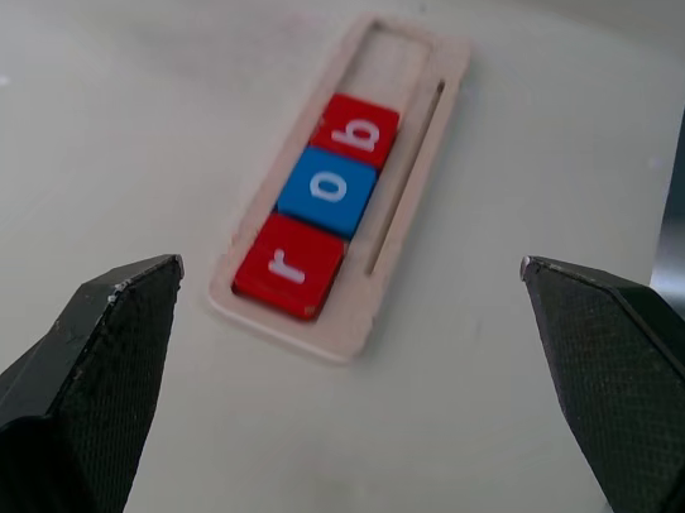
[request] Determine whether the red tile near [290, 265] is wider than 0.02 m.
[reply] yep
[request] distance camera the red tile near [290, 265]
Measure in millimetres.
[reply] 174 mm
